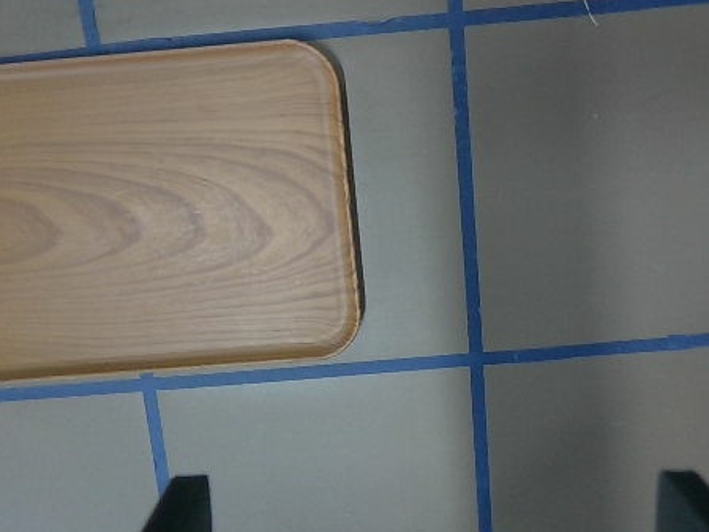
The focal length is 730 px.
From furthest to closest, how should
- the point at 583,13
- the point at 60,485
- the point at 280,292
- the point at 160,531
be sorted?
the point at 60,485 > the point at 280,292 > the point at 583,13 > the point at 160,531

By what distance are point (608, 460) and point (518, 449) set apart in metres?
0.068

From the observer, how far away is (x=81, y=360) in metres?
0.542

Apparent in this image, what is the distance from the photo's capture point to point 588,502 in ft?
1.842

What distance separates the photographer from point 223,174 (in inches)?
19.76

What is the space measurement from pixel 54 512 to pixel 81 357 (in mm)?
131

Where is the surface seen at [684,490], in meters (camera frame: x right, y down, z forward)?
(0.061, 0.042, 0.137)

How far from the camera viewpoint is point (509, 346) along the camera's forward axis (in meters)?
0.530

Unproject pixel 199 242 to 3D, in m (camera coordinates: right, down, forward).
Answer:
(-0.108, -0.017, 0.515)

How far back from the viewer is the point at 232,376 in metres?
0.542

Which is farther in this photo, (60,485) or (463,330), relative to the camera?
(60,485)

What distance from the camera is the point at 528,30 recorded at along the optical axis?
0.471 metres

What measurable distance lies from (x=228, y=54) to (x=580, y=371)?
0.335 m

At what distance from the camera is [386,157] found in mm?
496

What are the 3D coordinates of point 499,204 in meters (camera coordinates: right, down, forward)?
(0.101, -0.043, 0.503)

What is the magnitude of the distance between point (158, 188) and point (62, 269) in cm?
9.2

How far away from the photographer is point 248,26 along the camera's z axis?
476 millimetres

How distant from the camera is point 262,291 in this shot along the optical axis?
0.523 metres

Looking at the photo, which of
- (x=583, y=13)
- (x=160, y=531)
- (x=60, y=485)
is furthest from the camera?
(x=60, y=485)

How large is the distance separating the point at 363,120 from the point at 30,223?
24.4 cm

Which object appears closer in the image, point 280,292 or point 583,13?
point 583,13

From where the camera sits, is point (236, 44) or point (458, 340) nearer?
point (236, 44)

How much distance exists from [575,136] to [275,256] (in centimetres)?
22.3
